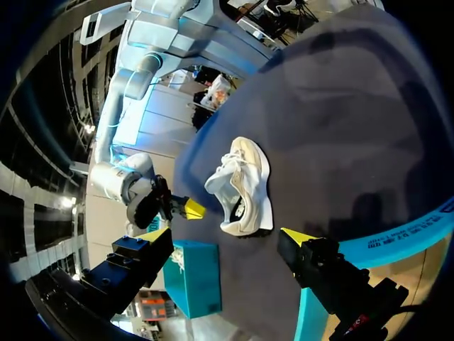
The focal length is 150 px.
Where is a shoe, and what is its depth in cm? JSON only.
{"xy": [237, 184], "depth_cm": 33.5}
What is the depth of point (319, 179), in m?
0.272
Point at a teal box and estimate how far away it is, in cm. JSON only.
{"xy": [193, 288], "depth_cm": 39.8}
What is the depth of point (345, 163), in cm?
22.6
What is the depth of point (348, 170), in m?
0.218
